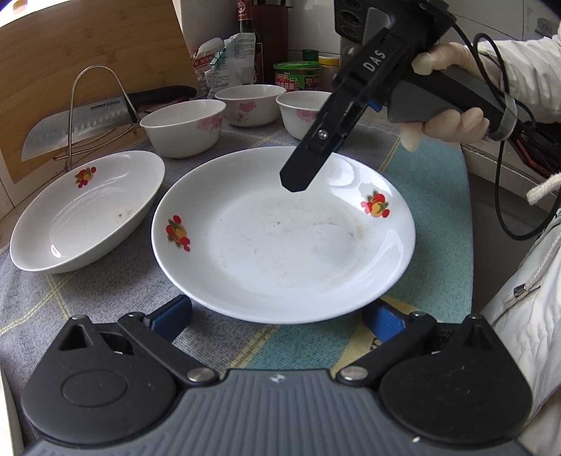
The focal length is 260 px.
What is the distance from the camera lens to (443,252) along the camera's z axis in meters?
0.184

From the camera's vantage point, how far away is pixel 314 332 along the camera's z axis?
14.1cm

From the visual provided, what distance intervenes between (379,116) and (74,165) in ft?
1.758

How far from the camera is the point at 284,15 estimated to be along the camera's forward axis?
1.506 feet

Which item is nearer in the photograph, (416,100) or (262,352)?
(262,352)

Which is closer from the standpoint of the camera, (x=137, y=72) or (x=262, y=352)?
(x=262, y=352)

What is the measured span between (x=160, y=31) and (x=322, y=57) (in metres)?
0.351

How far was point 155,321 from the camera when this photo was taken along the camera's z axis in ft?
0.320

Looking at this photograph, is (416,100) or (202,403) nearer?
(202,403)

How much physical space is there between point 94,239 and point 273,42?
56.6 cm

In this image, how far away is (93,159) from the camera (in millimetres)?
310

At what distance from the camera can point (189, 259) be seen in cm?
16.2

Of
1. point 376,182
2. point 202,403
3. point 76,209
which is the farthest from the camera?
point 76,209

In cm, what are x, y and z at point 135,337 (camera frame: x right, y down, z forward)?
(-4.9, 3.5, 7.5)

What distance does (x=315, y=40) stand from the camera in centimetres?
51.0

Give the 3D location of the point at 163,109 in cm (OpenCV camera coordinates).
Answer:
(-16.0, -17.6, 31.0)

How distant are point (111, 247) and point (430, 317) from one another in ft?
0.660

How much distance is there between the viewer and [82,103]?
0.819 feet

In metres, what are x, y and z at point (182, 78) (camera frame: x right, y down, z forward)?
(-0.167, -0.274, 0.376)

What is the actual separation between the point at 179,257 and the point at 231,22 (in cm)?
62.9

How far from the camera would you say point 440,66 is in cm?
13.2

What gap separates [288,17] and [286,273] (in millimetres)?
669

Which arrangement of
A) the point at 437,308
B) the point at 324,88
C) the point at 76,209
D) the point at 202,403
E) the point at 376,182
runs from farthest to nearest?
the point at 324,88 > the point at 76,209 > the point at 376,182 > the point at 437,308 > the point at 202,403
